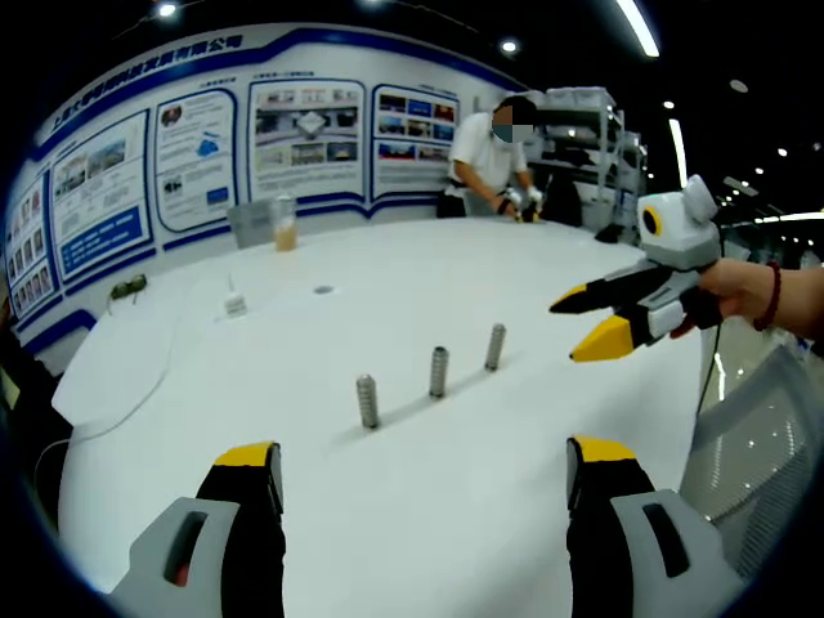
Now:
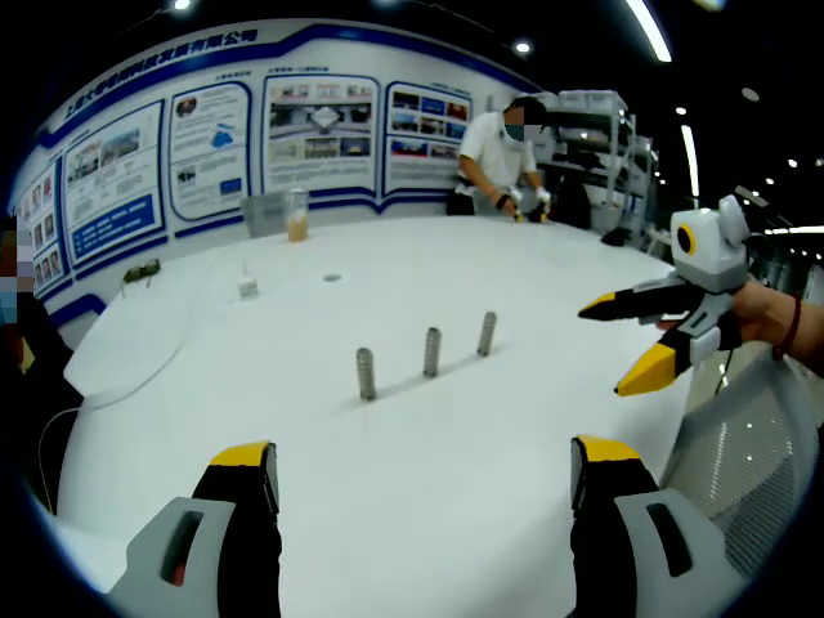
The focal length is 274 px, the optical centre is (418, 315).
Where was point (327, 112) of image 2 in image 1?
[313, 117]
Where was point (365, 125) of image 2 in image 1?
[351, 129]
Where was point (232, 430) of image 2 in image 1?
hidden
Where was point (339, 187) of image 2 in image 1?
[327, 193]
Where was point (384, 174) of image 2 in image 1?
[372, 178]
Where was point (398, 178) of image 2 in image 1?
[387, 182]
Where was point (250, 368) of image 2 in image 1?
[242, 395]
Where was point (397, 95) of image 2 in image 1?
[383, 98]
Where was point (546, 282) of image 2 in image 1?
[546, 285]
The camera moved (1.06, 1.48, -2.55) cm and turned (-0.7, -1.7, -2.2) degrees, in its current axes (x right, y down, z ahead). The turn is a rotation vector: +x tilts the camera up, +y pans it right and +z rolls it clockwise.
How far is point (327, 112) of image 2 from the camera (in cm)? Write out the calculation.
Same point in image 1: (313, 117)
Lens distortion: too large to triangulate
Estimated depth ≈ 161.5 cm
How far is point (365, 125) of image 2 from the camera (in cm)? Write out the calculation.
Same point in image 1: (351, 129)
Lens distortion: too large to triangulate
Estimated depth ≈ 182.6 cm
